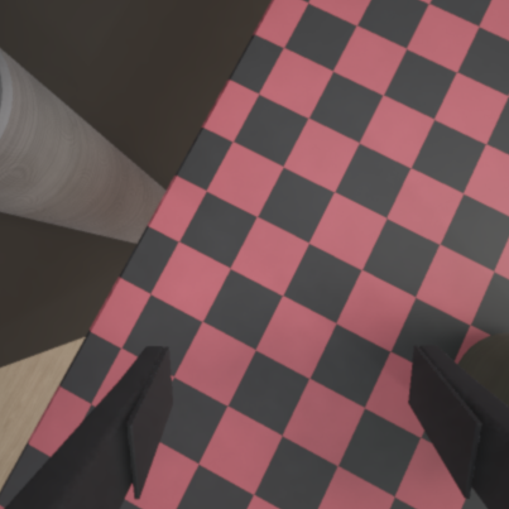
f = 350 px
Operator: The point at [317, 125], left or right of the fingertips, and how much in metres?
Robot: right: 0.020
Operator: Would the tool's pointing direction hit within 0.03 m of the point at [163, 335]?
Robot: no
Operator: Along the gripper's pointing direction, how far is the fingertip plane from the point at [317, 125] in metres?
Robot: 0.091
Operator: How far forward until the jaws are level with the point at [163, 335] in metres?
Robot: 0.054
